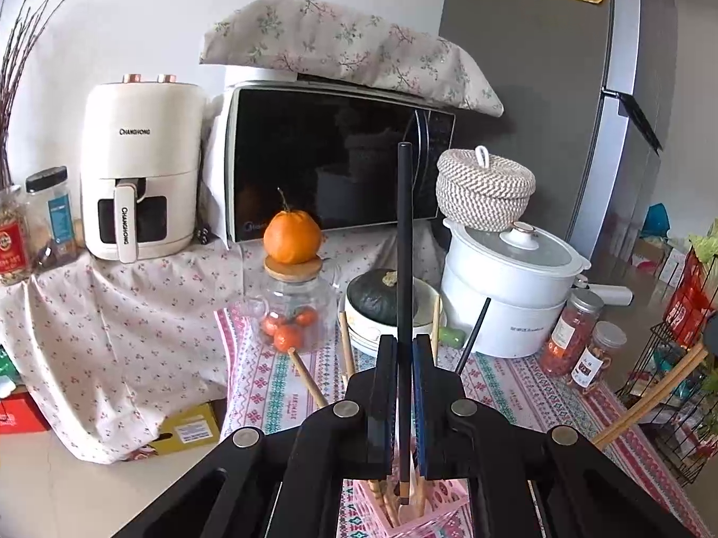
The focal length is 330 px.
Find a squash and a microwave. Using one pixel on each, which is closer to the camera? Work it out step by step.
Squash: at (293, 235), depth ≈ 41.0 cm
Microwave: at (319, 142), depth ≈ 50.1 cm
Compare the depths: 41.0 < 50.1
Closer to the camera: squash
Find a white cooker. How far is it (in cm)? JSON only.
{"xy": [522, 266], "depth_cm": 43.3}
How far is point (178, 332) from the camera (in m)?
0.497
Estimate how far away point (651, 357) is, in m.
0.540
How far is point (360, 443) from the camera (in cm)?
7.2
